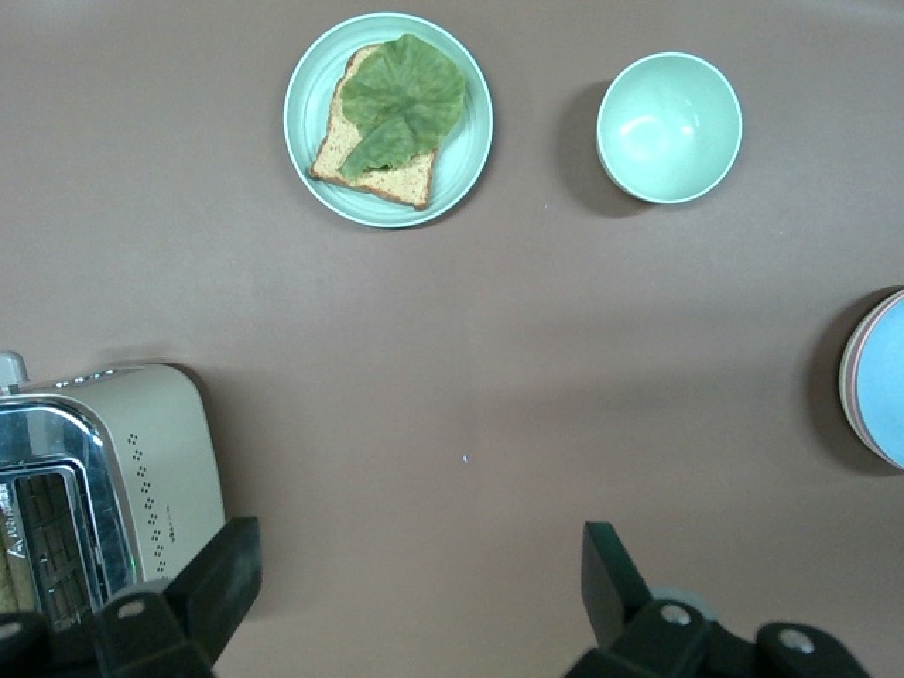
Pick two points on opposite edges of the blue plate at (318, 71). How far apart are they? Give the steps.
True size ≈ 19.9 cm
Edge pixels: (284, 120), (492, 120)
Size in the image = 492 - 284 = 208 px
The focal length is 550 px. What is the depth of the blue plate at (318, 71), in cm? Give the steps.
Depth = focal length · true size / size in the image = 550 · 19.9 / 208 = 52.6 cm
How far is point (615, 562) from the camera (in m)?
0.127
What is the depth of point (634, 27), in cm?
53.7
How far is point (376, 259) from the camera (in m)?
0.551
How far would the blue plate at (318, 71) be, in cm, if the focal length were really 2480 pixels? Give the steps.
Depth = focal length · true size / size in the image = 2480 · 19.9 / 208 = 237.3 cm
